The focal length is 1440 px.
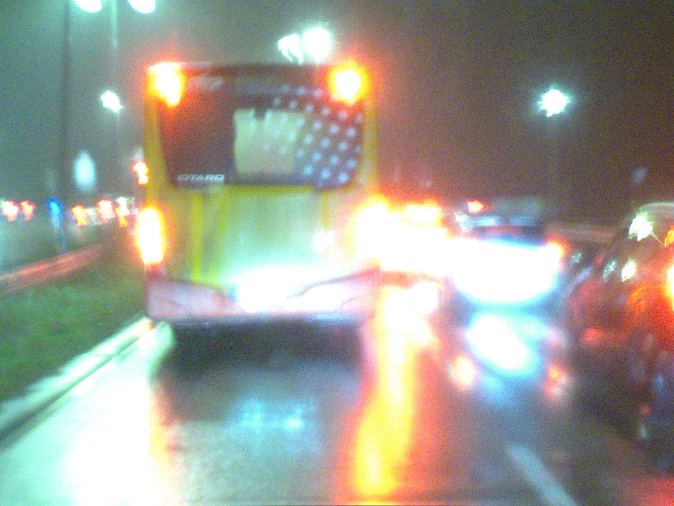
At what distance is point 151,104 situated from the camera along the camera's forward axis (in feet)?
49.1

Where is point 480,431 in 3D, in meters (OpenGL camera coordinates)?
(1.01, -1.25, -10.14)

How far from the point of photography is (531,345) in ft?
70.0

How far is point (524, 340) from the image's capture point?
2132 centimetres

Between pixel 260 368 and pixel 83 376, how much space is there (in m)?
2.00

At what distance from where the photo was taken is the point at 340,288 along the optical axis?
15.1 m

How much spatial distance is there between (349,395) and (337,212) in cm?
193

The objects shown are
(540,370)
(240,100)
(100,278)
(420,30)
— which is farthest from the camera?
(420,30)

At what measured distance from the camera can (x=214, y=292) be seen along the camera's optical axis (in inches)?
591

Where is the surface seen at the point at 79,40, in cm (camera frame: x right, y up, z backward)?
(-470, 385, -2642)

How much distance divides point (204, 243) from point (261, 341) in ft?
3.87

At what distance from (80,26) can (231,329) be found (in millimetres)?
12748

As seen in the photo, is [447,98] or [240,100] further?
[447,98]

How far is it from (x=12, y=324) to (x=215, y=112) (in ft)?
12.7

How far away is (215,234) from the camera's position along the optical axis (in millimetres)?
15001

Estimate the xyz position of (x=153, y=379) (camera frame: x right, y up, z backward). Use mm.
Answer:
(-1683, -1156, -13270)

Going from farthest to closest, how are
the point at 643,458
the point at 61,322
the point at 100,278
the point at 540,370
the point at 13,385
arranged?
the point at 100,278, the point at 540,370, the point at 61,322, the point at 13,385, the point at 643,458

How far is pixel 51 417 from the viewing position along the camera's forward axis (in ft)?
35.5

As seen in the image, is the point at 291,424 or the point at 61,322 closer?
the point at 291,424

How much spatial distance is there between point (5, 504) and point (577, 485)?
3.12m

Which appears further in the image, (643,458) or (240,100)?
(240,100)

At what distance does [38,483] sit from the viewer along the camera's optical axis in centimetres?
834

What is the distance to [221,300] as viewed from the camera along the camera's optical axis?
15015 millimetres
